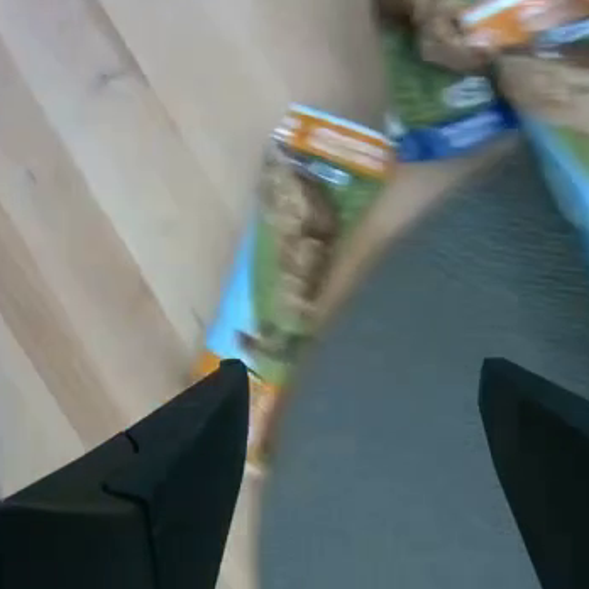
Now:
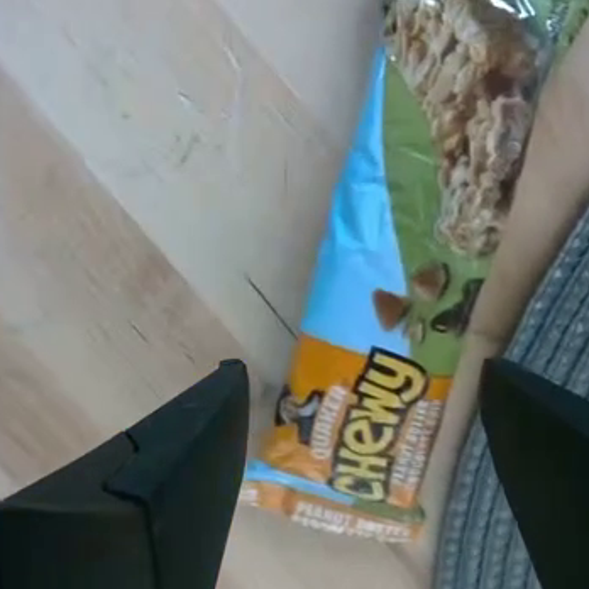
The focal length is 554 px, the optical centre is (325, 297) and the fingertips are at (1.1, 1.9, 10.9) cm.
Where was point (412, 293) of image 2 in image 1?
[255, 331]
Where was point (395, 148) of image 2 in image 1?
[256, 258]
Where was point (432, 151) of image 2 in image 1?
[274, 262]
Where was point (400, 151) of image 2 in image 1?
[258, 257]
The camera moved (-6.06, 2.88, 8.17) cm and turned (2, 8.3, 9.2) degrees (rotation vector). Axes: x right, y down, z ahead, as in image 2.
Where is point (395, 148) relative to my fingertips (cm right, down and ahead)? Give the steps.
Match in image 1: (256, 258)
Lens distortion: small
Without the rotation = (256, 258) rotated by (-2, -8.3, -9.2) degrees = (169, 295)
Shift in x = 169 - 395 = -226 px
Pixels from centre = 169 - 325 = -156 px
Depth = (focal length * move right - pixels from centre * move ahead) / shift = (554 * (-6.06) - (-156) * 8.17) / (-226) = (-3357.24 - (-1274.52)) / (-226) = -2082.72 / (-226) = 9.2 cm
Right of the camera = (x - centre x) * depth / focal length = (395 - 325) * 9.2 / 554 = 1.2 cm
Down from the camera = (y - centre y) * depth / focal length = (148 - 297) * 9.2 / 554 = -2.5 cm
From the fingertips = (right, down, depth) - fingertips = (1.2, -2.5, 9.2) - (1.1, 1.9, 10.9) = (0.1, -4.4, -1.7) cm
If I closed now, would that point be between the fingertips? no
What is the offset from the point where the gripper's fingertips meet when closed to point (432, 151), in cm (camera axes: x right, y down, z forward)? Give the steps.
Match in image 1: (274, 262)
Lens distortion: small
Without the rotation = (274, 262) rotated by (-2, -8.3, -9.2) degrees = (188, 296)
Shift in x = 188 - 432 = -244 px
Pixels from centre = 188 - 325 = -137 px
Depth = (focal length * move right - pixels from centre * move ahead) / shift = (554 * (-6.06) - (-137) * 8.17) / (-244) = (-3357.24 - (-1119.29)) / (-244) = -2237.95 / (-244) = 9.2 cm
Right of the camera = (x - centre x) * depth / focal length = (432 - 325) * 9.2 / 554 = 1.8 cm
Down from the camera = (y - centre y) * depth / focal length = (151 - 297) * 9.2 / 554 = -2.4 cm
From the fingertips = (right, down, depth) - fingertips = (1.8, -2.4, 9.2) - (1.1, 1.9, 10.9) = (0.7, -4.3, -1.7) cm
If I closed now, would that point be between the fingertips? no
